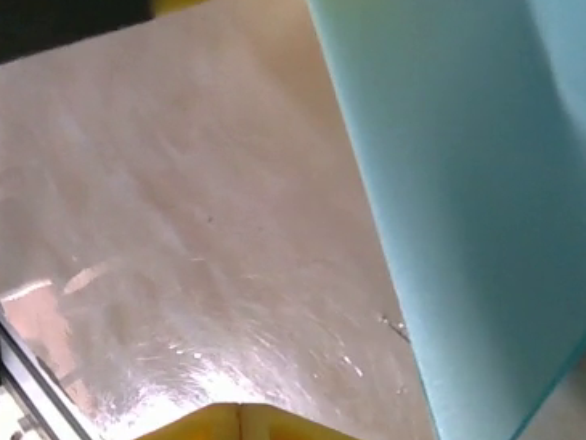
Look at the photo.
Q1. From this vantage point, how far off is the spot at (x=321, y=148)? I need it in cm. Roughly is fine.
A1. 11 centimetres.

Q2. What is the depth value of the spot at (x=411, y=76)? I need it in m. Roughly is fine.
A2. 0.09 metres.

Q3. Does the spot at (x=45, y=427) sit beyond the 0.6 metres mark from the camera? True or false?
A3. False.

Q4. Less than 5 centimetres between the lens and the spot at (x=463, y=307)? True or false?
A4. False.

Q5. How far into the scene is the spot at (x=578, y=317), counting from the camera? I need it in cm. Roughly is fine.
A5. 9 centimetres.

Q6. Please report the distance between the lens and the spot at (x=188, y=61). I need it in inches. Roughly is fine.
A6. 5 inches.

